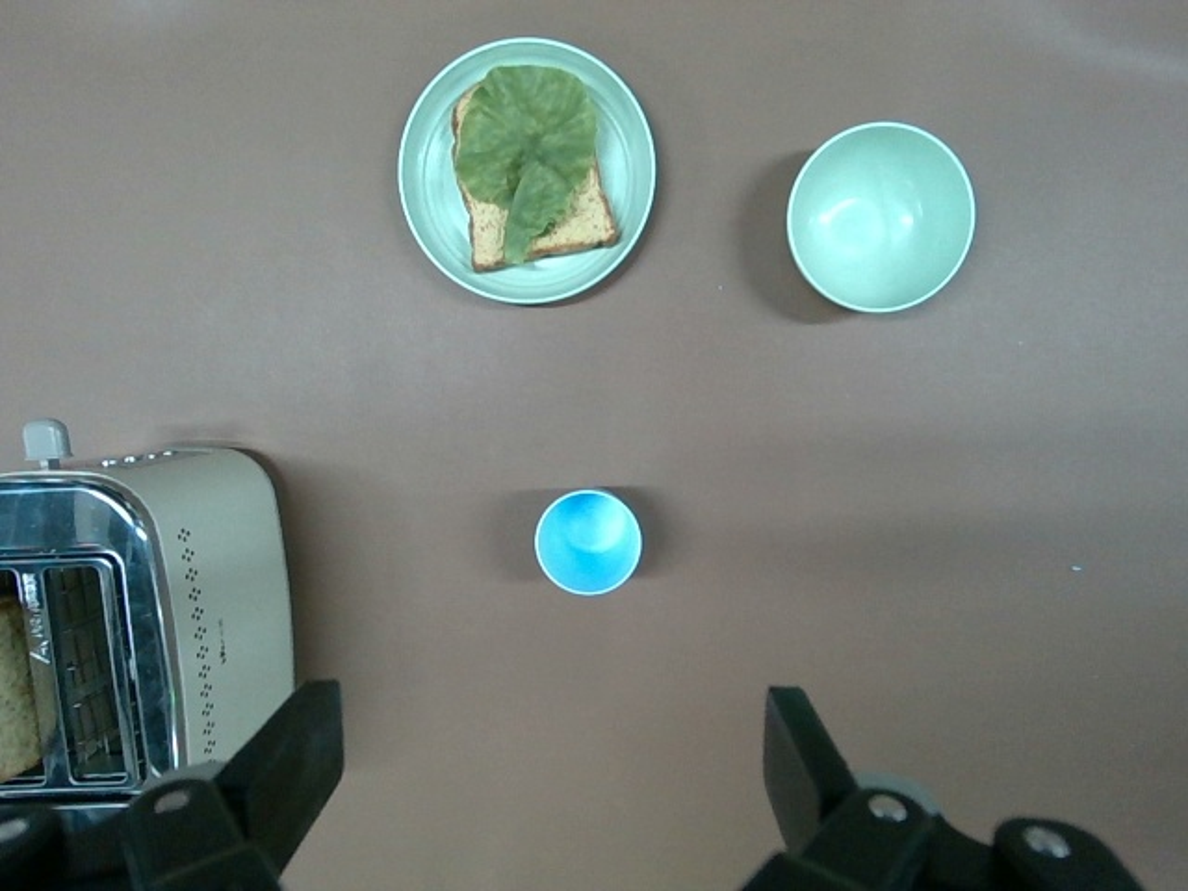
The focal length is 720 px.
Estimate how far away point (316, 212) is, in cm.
58.5
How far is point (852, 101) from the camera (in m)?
0.56
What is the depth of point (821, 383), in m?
0.59
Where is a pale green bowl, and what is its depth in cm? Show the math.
Location: (880, 205)
Edge pixels: (880, 123), (880, 310)
Apparent size = 310 - 123 = 187 px
Actual size ≈ 13.4 cm
Distance from the camera = focal length · actual size / apparent size = 720 · 13.4 / 187 = 51.6 cm
